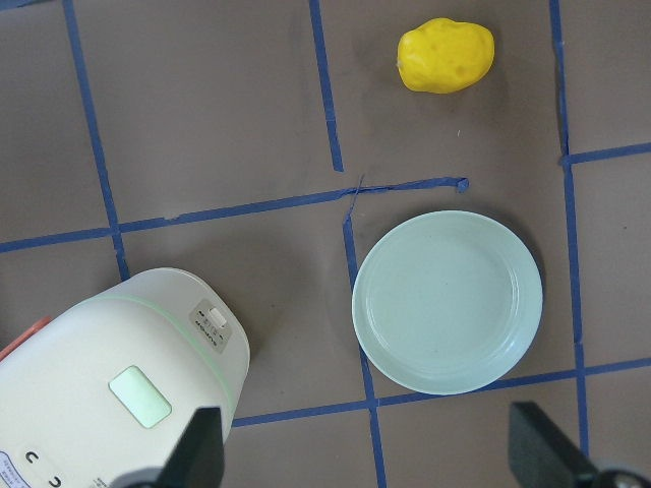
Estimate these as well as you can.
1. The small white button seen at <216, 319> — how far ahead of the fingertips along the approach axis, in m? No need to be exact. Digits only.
0.27
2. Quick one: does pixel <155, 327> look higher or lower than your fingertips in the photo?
higher
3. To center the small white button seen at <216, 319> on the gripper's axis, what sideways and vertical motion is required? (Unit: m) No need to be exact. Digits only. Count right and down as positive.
-0.12, 0.04
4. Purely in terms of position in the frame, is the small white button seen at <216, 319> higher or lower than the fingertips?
higher
